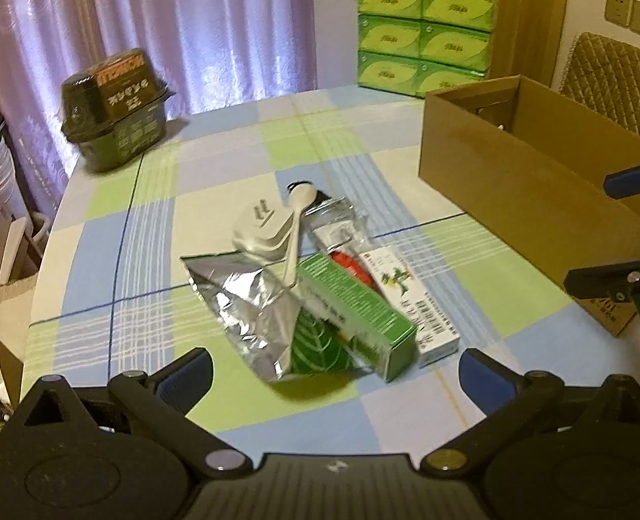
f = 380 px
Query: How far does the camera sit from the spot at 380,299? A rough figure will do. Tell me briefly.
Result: Roughly 30 cm from the viewpoint.
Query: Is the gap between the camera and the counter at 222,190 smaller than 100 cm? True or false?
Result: True.
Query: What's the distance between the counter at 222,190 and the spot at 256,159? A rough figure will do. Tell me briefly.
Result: My estimate is 9 cm.
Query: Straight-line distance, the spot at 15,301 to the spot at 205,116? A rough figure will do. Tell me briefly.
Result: Somewhere around 67 cm.
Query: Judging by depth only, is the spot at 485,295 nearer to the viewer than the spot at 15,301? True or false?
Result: True.
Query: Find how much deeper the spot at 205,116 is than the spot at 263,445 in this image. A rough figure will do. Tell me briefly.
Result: The spot at 205,116 is farther by 42 cm.
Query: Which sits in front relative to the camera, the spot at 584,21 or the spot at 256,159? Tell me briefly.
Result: the spot at 256,159
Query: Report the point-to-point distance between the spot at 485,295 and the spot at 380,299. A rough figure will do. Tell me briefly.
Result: Looks like 14 cm.
